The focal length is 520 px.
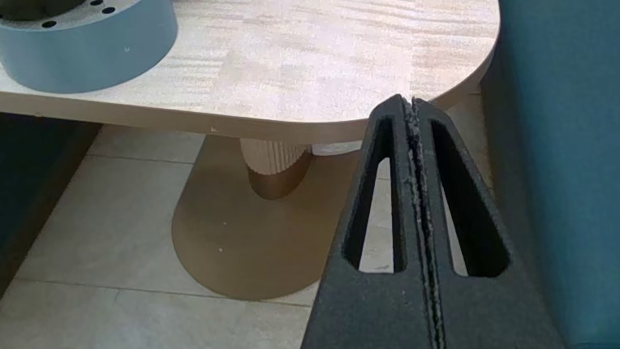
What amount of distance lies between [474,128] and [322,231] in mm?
460

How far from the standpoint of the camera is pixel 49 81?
1.107 feet

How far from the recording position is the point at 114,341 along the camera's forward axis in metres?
0.975

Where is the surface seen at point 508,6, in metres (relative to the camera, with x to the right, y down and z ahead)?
(0.362, -0.305, 0.902)

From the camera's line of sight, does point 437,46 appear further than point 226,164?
No

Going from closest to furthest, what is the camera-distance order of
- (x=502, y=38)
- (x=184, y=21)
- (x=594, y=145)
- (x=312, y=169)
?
(x=184, y=21)
(x=594, y=145)
(x=502, y=38)
(x=312, y=169)

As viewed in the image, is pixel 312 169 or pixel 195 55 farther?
pixel 312 169

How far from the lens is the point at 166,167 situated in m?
1.217

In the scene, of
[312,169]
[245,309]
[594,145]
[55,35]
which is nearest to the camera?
[55,35]

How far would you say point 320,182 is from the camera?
1.156 m

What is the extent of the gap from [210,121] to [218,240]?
77.9cm

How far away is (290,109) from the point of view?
1.079 feet

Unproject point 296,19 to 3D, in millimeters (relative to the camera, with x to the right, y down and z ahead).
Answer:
(-10, -117, 392)

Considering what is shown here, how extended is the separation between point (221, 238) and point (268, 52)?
2.509ft

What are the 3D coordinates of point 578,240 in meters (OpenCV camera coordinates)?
(0.316, 0.079, 0.590)

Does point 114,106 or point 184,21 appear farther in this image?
point 184,21

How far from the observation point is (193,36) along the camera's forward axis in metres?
0.383

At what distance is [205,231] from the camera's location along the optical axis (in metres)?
1.100

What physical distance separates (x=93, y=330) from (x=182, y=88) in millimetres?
784

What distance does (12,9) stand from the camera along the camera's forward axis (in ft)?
1.035

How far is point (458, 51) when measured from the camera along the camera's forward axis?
35.9 centimetres

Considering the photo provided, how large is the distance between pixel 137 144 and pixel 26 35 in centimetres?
98.3

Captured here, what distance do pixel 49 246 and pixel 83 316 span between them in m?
0.189
